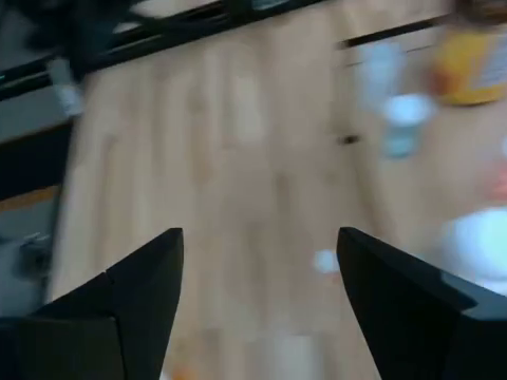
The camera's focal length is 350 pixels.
> Straight-line distance, gripper fingertips to the white cap at (409, 109)?
[A] 215 mm
[B] 442 mm
[C] 1861 mm
[D] 907 mm
[A]
